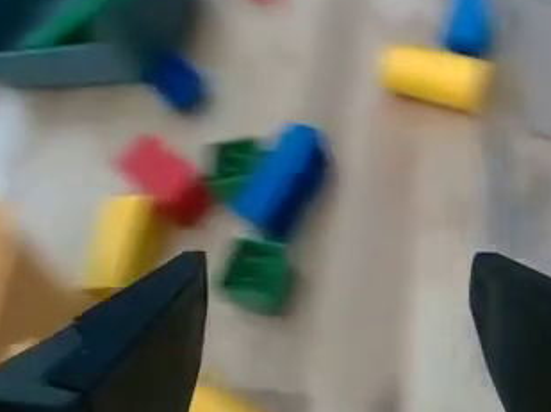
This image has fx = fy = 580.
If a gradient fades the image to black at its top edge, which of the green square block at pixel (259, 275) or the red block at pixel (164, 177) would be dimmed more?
the red block
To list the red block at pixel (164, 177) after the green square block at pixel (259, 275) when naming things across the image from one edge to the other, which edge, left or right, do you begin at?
right
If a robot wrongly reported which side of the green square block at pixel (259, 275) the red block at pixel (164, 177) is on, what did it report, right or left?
right
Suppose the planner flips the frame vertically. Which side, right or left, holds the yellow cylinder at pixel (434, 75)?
right
